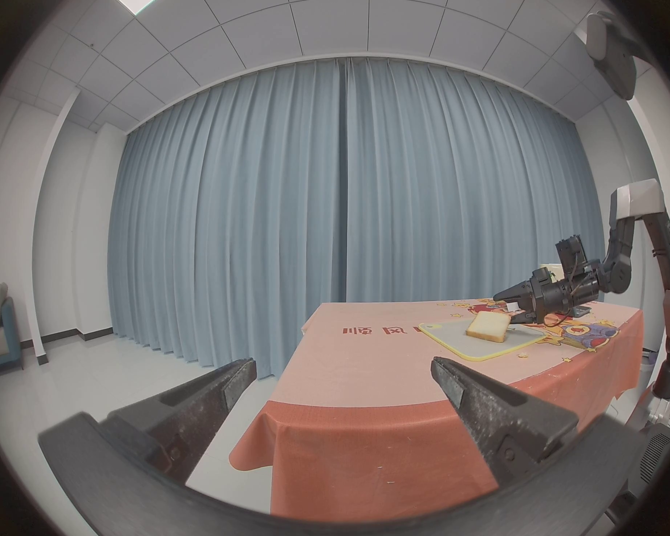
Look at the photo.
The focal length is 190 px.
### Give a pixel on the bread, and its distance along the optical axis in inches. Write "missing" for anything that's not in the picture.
(x=488, y=325), 12 in

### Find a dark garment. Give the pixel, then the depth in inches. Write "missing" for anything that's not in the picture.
missing

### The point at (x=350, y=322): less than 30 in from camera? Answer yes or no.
yes

